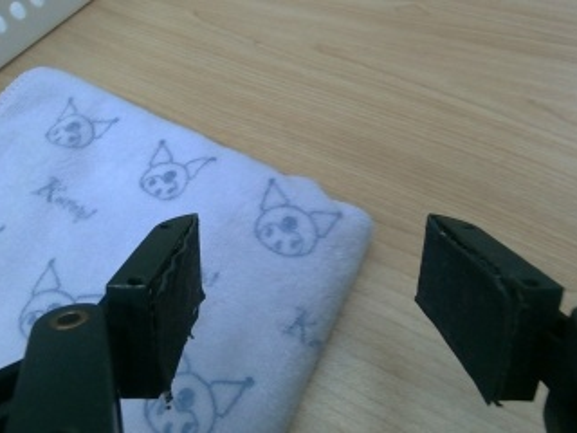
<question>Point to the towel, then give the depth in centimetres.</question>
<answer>(119, 224), 13 cm</answer>
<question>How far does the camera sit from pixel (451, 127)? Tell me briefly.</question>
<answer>The depth is 19 cm.</answer>
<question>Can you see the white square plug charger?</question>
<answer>nope</answer>
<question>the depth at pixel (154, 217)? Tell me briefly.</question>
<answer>Somewhere near 14 cm.</answer>
